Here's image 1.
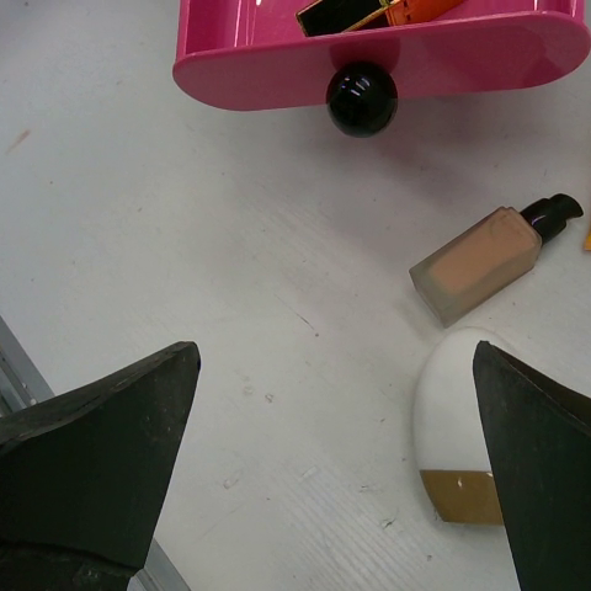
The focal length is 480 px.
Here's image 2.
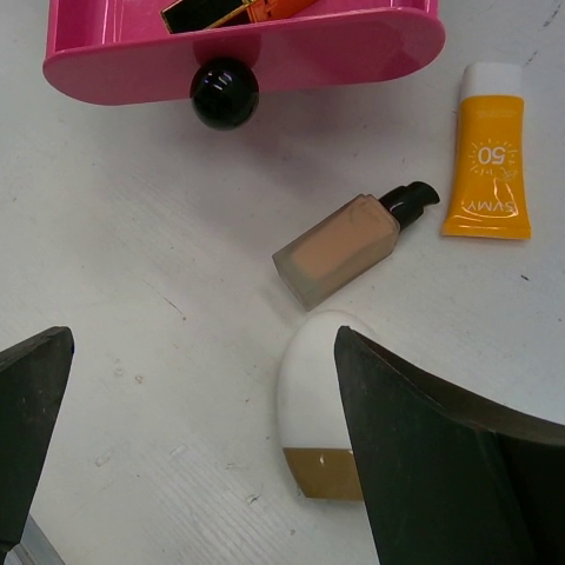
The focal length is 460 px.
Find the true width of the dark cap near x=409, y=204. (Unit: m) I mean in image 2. I'd say 0.020 m.
